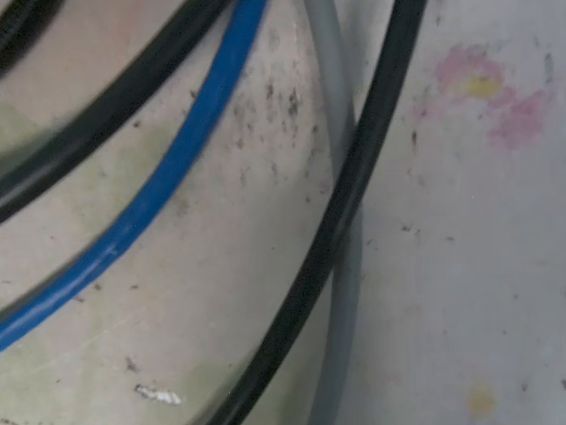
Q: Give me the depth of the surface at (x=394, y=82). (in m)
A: 0.09
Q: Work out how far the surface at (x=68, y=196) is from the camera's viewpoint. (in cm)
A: 10
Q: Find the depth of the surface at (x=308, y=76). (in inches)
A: 4
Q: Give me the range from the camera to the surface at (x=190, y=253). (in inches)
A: 4
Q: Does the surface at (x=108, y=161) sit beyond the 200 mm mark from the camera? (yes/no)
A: No
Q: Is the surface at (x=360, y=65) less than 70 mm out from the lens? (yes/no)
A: No
